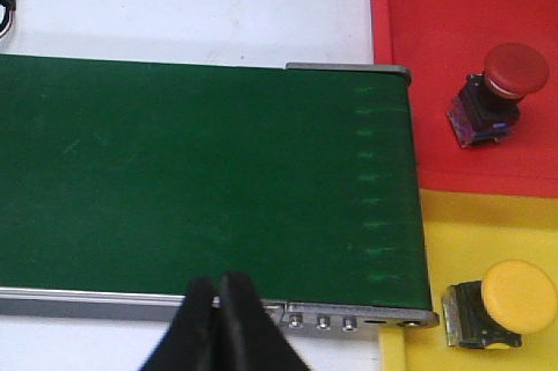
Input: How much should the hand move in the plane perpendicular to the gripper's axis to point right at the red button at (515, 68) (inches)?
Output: 7.1 in right / 0.1 in up
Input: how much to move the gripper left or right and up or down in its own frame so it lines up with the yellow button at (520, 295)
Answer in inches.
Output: 5.9 in right / 3.7 in down
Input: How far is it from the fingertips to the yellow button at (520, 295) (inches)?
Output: 9.3 in
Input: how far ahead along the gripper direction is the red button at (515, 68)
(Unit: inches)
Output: 10.1 in
